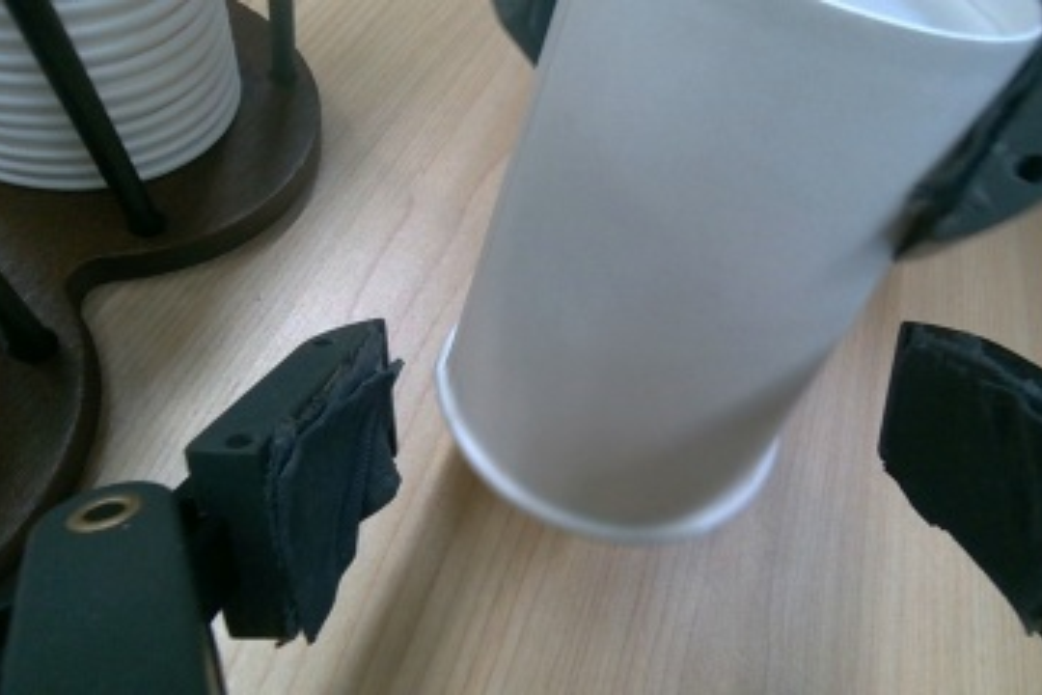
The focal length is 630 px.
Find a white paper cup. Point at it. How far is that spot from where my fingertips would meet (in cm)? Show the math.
Where the fingertips would meet: pixel (632, 358), depth ~ 11.2 cm
White paper cup: pixel (739, 125), depth ~ 6.8 cm
Forward = object depth - fingertip depth = 6.8 - 11.2 = -4.4 cm
Right of the fingertips ~ 0.8 cm
Down from the fingertips ~ -2.6 cm
Straight-line distance = sqrt(forward**2 + right**2 + down**2) = sqrt((-4.4)**2 + 0.8**2 + (-2.6)**2) = 5.2 cm
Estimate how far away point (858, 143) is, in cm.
6.7
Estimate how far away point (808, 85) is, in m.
0.063
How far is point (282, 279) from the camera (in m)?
0.170
